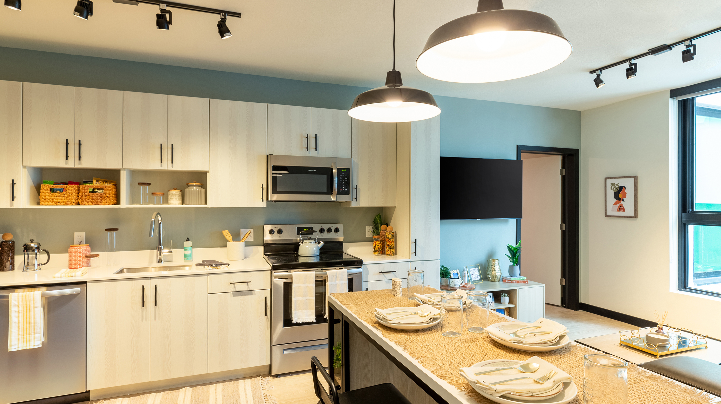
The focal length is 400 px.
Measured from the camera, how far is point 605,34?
283 cm

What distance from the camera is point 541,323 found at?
163cm

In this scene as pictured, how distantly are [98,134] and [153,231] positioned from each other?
2.87 feet

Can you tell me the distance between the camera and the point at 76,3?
2.40 m

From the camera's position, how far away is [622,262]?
4.58 meters

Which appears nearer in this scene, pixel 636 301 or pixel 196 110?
pixel 196 110

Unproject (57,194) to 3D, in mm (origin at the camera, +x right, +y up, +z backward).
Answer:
(-2245, 53, -2967)

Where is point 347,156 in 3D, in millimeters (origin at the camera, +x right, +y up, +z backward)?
(-119, 424, -3734)

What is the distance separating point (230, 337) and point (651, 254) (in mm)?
4338

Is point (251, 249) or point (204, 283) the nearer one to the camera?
point (204, 283)

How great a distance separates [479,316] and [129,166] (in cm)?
277

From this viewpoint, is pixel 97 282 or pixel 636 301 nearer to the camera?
pixel 97 282

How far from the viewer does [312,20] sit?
8.64ft

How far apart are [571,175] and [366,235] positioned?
287 cm

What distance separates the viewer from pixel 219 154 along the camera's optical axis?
3334 mm

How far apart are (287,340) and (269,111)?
1.93m

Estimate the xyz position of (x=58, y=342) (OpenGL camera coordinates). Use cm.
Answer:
(-203, -95, -270)

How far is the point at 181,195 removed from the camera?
3348 mm

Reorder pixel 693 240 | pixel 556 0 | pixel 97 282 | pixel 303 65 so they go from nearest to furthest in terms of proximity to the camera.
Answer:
pixel 556 0
pixel 97 282
pixel 303 65
pixel 693 240

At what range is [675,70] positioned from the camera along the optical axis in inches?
140

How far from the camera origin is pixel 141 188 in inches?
132

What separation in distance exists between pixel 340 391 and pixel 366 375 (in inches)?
9.8

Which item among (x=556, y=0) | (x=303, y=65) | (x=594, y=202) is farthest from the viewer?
(x=594, y=202)
